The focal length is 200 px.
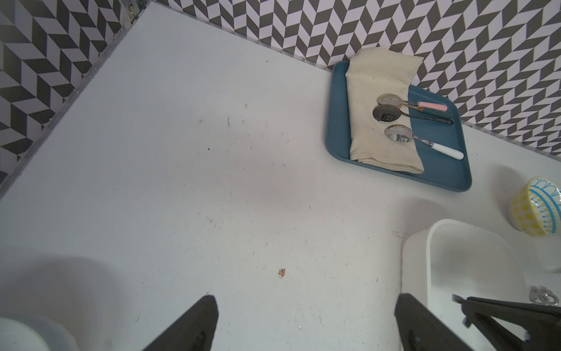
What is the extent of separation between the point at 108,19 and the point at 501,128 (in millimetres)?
891

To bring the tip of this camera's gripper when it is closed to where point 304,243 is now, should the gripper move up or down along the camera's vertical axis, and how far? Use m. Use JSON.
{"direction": "down", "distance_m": 0.036}

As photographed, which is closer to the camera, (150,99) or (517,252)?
(150,99)

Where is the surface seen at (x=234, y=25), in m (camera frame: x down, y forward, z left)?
(-0.301, 0.403, 0.113)

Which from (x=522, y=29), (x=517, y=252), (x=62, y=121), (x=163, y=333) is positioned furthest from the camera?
(x=517, y=252)

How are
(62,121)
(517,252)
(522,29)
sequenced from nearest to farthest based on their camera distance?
(62,121)
(522,29)
(517,252)

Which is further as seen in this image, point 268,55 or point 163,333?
point 268,55

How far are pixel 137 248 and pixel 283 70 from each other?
1.229 ft

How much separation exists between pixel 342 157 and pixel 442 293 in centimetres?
25.6

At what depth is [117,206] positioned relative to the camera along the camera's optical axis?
0.255 meters

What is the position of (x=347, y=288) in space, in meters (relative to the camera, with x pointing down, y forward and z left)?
(0.144, 0.283, -0.084)

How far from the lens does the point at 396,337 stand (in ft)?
0.903

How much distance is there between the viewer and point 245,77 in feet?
1.229

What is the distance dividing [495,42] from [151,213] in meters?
0.635

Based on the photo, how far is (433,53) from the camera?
1.273ft

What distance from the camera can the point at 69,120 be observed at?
0.916ft

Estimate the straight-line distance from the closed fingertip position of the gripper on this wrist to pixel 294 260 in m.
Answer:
0.193

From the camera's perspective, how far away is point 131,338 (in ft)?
0.702

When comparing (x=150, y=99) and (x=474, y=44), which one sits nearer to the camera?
(x=150, y=99)

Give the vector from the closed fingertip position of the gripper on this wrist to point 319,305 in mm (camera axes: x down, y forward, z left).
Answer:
(108, 173, -40)

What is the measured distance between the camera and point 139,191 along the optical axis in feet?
0.874

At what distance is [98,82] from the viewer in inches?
12.14

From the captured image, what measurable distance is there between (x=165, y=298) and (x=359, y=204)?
0.299 m

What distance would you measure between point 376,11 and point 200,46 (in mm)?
331

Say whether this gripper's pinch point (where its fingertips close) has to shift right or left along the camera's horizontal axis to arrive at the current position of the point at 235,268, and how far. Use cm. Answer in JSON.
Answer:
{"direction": "left", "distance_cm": 7.1}

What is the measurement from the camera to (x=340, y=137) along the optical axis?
1.213 ft

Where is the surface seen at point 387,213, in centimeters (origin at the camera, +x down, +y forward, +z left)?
(5.1, 34.0, -17.0)
